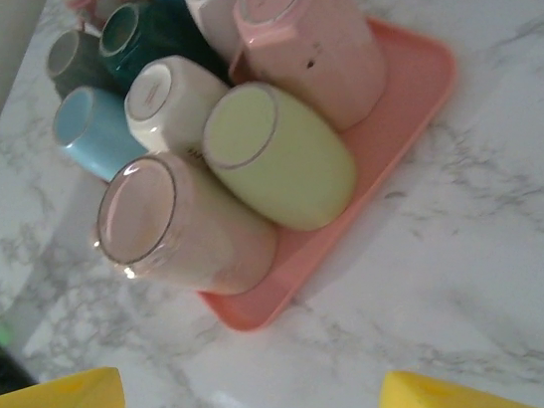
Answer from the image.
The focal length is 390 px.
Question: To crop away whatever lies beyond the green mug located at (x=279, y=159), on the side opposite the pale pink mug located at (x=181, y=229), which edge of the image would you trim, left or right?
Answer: right

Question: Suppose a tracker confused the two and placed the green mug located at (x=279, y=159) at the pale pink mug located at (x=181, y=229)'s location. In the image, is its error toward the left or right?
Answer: left

